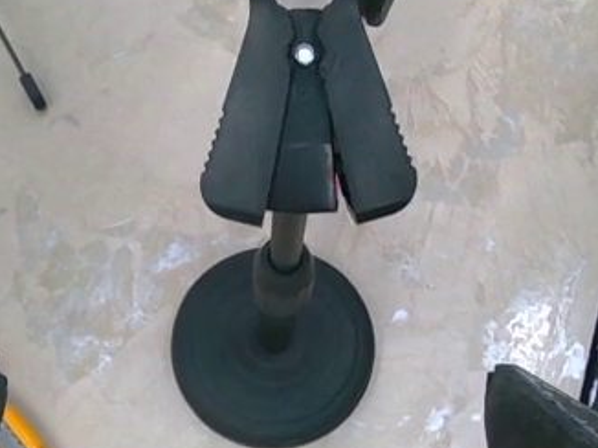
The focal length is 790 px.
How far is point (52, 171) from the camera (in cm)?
46.3
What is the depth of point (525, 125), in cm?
49.4
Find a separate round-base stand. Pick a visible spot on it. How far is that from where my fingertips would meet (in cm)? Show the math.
Where the fingertips would meet: pixel (244, 377), depth ≈ 14.8 cm
Separate round-base stand: pixel (272, 397), depth ≈ 40.8 cm
Forward = object depth - fingertip depth = 40.8 - 14.8 = 26.0 cm
Right of the fingertips ≈ 0.0 cm
Down from the fingertips ≈ 5.3 cm
Total distance = √(forward² + right² + down²) = √(26.0² + 0.0² + 5.3²) = 26.5 cm
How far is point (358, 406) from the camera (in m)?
0.43
